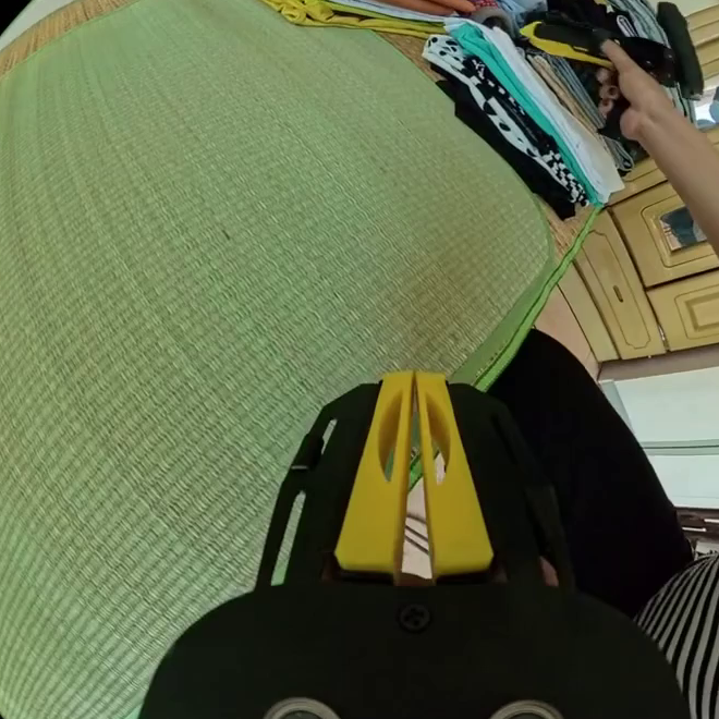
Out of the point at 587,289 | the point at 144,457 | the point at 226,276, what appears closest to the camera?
the point at 144,457

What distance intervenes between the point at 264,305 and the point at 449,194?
215 mm

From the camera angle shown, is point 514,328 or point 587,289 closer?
point 514,328

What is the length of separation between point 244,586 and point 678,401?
1773 millimetres

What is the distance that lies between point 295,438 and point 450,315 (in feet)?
0.503

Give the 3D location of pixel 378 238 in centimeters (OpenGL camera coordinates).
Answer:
(1.3, 9.7, -23.6)

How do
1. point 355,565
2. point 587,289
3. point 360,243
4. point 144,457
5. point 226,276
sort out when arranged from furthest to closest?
point 587,289 > point 360,243 > point 226,276 > point 144,457 > point 355,565

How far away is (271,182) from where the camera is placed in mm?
211

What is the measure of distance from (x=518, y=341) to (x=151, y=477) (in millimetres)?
301

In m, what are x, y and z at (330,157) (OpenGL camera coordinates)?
(-0.031, 0.175, -0.237)

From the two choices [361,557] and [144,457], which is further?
[144,457]

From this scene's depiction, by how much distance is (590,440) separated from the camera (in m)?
0.226

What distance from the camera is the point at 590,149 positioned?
1.001 feet

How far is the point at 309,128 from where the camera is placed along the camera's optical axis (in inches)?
9.27

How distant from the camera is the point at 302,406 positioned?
0.624ft

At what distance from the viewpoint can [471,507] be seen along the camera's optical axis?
0.066 metres

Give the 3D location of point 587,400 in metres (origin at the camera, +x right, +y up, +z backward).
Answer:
(0.226, -0.038, -0.247)

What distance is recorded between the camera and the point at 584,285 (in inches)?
45.00

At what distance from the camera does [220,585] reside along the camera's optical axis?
0.141 m

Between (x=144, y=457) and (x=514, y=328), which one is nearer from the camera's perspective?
(x=144, y=457)

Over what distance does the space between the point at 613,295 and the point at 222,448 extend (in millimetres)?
1527

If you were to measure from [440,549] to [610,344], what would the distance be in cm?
169.3

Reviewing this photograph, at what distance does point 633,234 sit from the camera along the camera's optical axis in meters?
0.821
